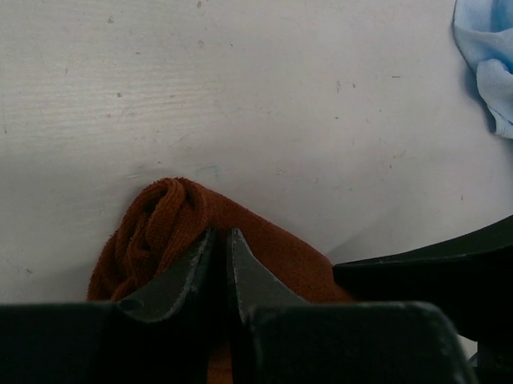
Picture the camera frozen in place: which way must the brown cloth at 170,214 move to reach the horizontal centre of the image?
right
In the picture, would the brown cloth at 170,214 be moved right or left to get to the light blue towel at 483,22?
right
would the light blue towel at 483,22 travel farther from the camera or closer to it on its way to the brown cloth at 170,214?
closer
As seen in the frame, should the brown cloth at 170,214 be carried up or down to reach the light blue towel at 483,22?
up
